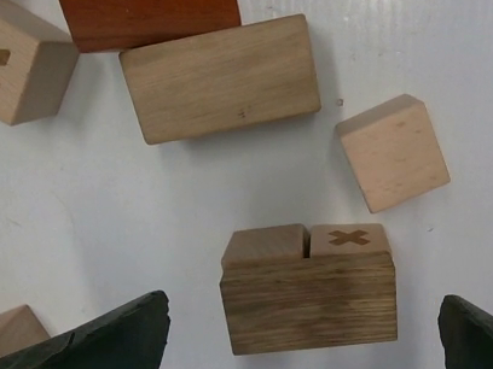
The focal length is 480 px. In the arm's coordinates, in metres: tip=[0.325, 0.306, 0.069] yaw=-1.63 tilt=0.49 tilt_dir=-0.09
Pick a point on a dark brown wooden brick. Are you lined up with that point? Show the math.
Dark brown wooden brick: pixel (309, 305)
Going straight down, the gripper lands at: (302, 285)
Offset right in the image ≈ 0.002 m
Offset up in the image ≈ -0.007 m
Image right, in the arm's axes = (cos(yaw), sin(yaw)) = (cos(-1.63), sin(-1.63)) = (-0.059, -0.998)
Image up, in the arm's axes = (-sin(yaw), cos(yaw)) = (0.998, -0.059)
Move = offset right × image right + offset up × image up = 0.002 × (-0.059, -0.998) + (-0.007) × (0.998, -0.059) = (-0.007, -0.002) m
Target = tip + move = (0.325, 0.306) + (-0.007, -0.002) = (0.318, 0.304) m
Distance to move = √((-0.007)² + (-0.002)²) = 0.007 m
Lined up (within 0.02 m)? 0.007 < 0.02, so yes
